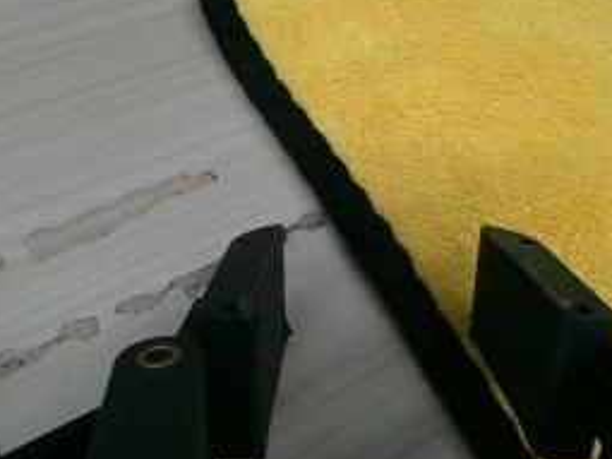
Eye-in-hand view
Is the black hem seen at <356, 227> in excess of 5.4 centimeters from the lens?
yes
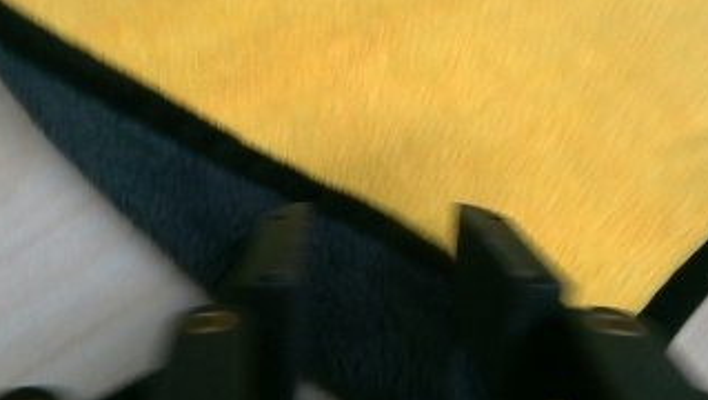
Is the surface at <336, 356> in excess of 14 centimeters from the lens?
no
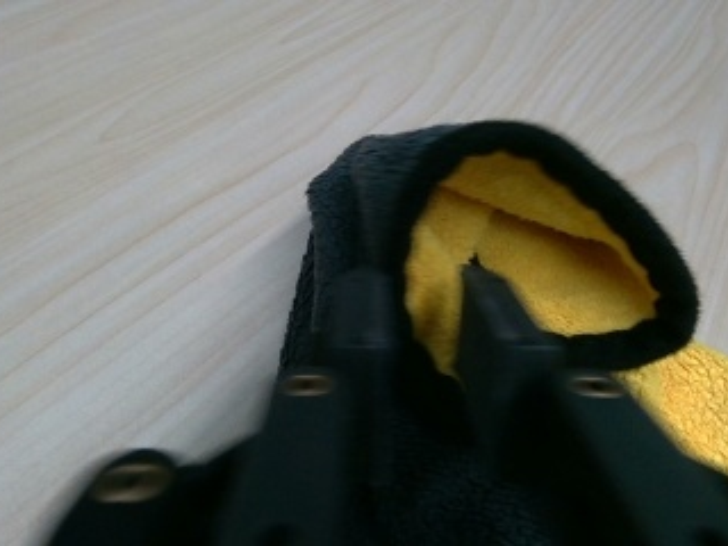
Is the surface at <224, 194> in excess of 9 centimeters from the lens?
yes
